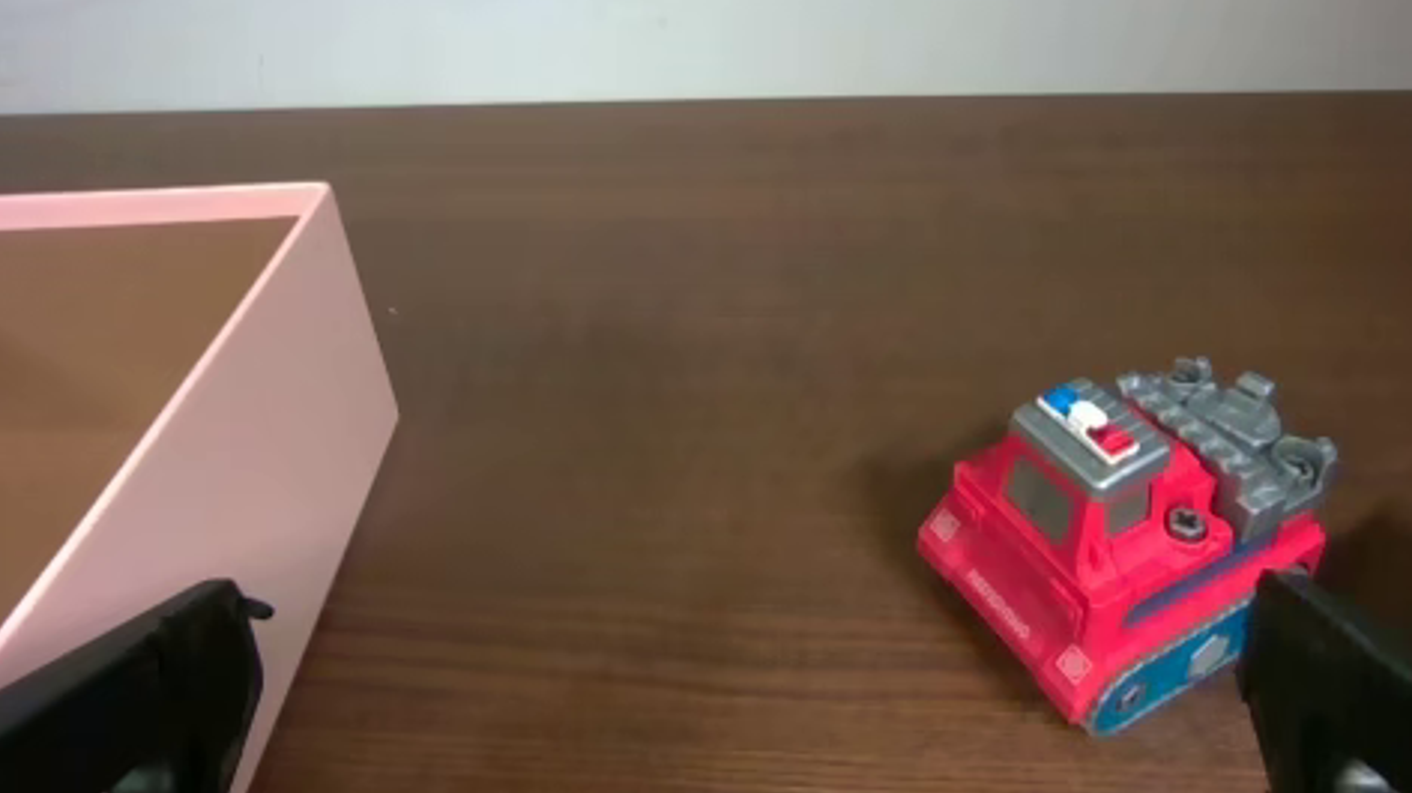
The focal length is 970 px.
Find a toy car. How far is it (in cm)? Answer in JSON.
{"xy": [1108, 531], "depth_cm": 23.6}
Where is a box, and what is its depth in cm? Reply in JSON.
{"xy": [85, 402], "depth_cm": 36.8}
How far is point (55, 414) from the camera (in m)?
0.371
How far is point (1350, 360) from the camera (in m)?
0.380
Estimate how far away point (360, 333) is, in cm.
33.6
